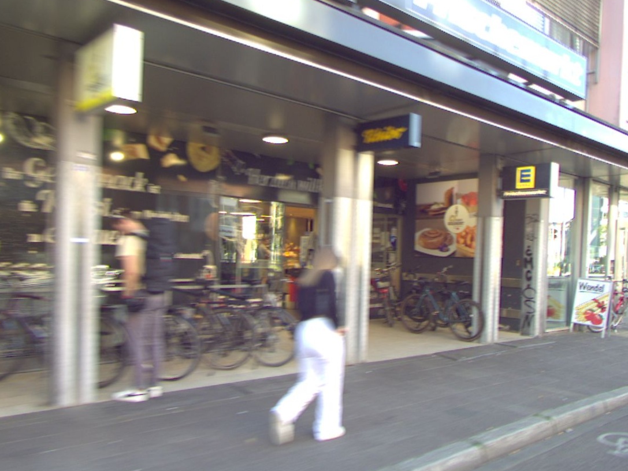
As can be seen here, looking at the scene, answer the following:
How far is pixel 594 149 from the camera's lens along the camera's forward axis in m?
9.71

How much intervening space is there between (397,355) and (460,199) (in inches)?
195

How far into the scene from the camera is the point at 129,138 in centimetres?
828

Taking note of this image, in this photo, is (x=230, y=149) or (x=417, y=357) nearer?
(x=417, y=357)

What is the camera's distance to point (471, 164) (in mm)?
11561

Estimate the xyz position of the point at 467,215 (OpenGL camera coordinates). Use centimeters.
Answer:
(303, 37, -1173)

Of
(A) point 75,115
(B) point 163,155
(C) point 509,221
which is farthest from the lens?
(C) point 509,221

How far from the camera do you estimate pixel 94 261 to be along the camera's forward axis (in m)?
4.89

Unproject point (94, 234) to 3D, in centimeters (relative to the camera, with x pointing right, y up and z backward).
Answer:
(-192, 0, -490)

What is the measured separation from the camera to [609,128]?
31.5 ft

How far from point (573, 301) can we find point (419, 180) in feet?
12.6

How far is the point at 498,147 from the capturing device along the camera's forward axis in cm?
941

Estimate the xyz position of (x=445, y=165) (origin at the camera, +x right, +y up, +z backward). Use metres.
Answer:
(2.65, 1.35, -11.98)

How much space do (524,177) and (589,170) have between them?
3.26 m

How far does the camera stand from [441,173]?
1216 centimetres

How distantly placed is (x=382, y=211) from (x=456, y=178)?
207 cm

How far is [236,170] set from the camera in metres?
9.60

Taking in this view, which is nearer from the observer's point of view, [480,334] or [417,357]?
[417,357]

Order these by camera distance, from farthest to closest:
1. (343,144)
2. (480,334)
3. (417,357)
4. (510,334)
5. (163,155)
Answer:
(510,334), (480,334), (163,155), (417,357), (343,144)

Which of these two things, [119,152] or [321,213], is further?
[119,152]

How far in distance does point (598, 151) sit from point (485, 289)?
287 cm

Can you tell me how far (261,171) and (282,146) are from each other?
0.55 meters

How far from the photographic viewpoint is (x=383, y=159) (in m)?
10.2
